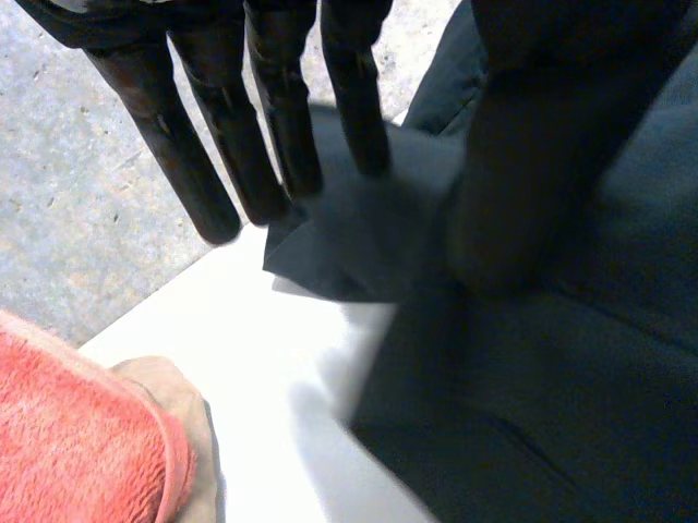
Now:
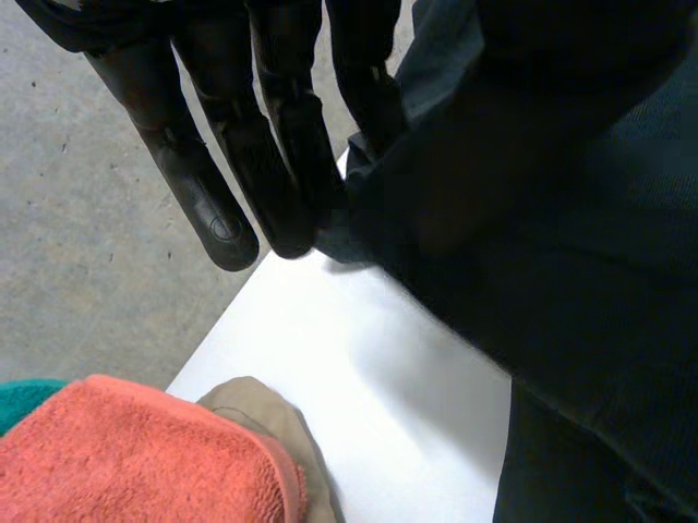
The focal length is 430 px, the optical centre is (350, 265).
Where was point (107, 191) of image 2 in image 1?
[69, 133]
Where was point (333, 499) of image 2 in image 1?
[219, 499]
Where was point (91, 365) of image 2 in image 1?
out of view
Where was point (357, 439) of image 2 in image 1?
[261, 442]
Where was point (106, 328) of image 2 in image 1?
[20, 274]
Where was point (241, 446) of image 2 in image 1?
[135, 417]
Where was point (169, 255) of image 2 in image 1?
[115, 218]
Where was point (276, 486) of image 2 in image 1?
[161, 465]
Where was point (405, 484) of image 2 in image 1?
[300, 496]
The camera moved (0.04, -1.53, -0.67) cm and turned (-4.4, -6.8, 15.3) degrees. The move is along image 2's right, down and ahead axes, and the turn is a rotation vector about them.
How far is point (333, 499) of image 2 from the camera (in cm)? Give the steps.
Match in image 1: (219, 499)
Lens distortion: small
Without the rotation = (219, 499) rotated by (4.4, 6.8, -15.3) degrees = (334, 472)
Parallax in y = 472 − 499 = -27 px
Pixels from centre = 472 − 265 = 207 px
Depth = (focal length × move down − pixels from centre × move ahead) ÷ parallax = (430 × (-1.53) − 207 × (-0.67)) ÷ (-27) = (-657.9 − (-138.69)) ÷ (-27) = -519.21 ÷ (-27) = 19.2 cm
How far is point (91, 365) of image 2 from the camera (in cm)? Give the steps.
Match in image 1: out of view, so can't triangulate
Estimated depth ≈ 52.6 cm
